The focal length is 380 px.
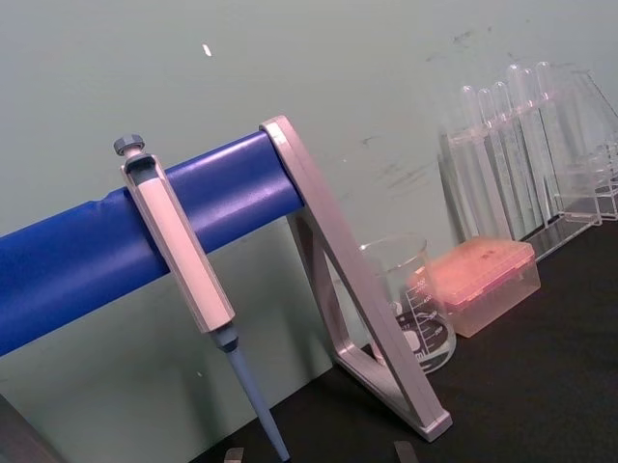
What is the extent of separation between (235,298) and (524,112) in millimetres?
533

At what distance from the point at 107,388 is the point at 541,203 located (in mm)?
689

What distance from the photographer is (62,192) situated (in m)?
0.406

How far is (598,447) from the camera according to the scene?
1.007 ft

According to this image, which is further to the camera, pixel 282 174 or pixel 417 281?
pixel 417 281

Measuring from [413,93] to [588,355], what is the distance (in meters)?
0.395

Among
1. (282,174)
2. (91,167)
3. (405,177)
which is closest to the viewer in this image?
(282,174)

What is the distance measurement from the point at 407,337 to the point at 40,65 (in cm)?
49.6

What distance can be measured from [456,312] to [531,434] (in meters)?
0.156

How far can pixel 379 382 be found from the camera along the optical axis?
430 mm

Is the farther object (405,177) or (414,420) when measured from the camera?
(405,177)

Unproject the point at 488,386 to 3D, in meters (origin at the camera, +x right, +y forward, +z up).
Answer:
(0.187, 0.398, -0.169)

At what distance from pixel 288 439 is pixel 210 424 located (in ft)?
0.365

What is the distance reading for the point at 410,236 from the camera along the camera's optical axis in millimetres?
555

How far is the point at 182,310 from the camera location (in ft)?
1.498

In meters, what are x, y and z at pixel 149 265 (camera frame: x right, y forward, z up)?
(-0.110, 0.259, -0.027)

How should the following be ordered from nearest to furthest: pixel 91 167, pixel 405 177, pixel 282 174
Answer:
pixel 282 174
pixel 91 167
pixel 405 177

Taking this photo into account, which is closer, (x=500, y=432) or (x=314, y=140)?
(x=500, y=432)

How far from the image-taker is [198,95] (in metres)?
0.451

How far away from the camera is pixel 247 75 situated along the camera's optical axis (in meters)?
0.470

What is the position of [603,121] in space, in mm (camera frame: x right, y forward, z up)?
(542, 699, 195)

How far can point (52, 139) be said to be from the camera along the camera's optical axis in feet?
1.314

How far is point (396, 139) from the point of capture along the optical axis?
21.80 inches
